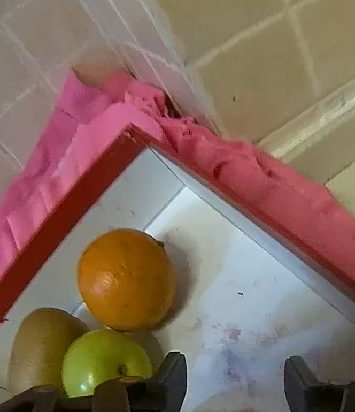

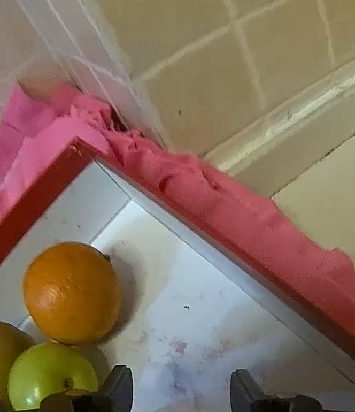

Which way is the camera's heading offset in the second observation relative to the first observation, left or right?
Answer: right
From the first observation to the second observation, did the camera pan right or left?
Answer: right
